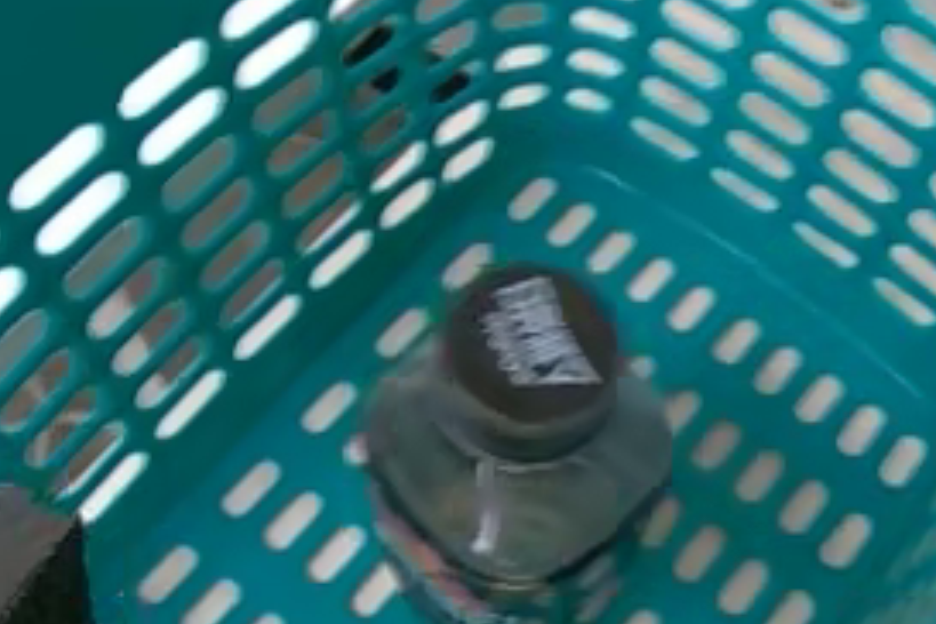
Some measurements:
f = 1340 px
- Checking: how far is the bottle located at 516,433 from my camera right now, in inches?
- ~10.7 in
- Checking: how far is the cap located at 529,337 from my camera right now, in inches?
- ~11.0 in
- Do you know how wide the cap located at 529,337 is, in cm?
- ~3.4 cm
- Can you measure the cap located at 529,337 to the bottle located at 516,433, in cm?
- ~2.1 cm
